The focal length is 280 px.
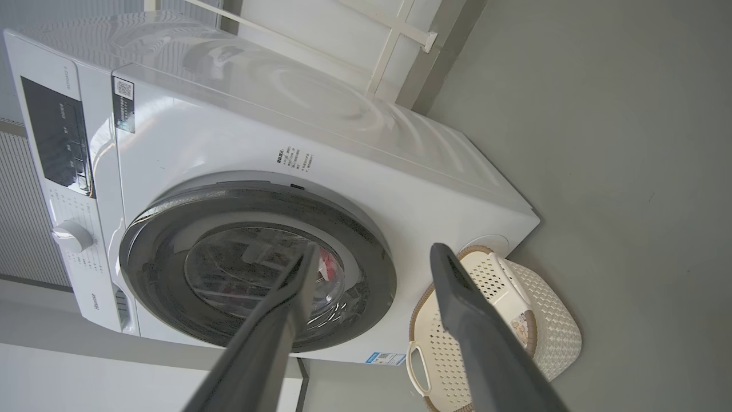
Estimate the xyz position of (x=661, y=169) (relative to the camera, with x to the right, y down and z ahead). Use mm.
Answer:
(427, -87, 384)

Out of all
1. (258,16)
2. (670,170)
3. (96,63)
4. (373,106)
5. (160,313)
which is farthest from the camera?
(258,16)

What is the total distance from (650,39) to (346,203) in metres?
0.573

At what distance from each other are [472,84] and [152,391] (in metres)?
2.337

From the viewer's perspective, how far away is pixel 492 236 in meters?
0.536

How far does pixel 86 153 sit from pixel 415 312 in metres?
0.634

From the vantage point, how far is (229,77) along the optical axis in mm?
437

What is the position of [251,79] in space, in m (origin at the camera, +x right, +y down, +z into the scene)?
(-0.191, -0.254, 0.471)

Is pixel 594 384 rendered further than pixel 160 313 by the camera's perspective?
No

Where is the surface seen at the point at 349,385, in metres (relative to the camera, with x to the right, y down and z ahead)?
(-0.072, 0.716, 1.280)

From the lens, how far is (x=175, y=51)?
1.445ft

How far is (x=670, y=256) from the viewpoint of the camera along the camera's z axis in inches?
13.93

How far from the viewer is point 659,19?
421mm

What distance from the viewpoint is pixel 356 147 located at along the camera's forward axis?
0.429m

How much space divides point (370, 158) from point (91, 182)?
40.6 centimetres

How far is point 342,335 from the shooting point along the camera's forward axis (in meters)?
0.651

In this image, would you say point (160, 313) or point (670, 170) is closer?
point (670, 170)

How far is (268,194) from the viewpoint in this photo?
377mm

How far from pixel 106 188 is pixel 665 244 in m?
0.793

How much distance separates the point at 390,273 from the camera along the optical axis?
510 mm

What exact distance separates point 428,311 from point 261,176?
457 millimetres

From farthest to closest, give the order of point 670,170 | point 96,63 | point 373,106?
point 373,106 > point 670,170 > point 96,63
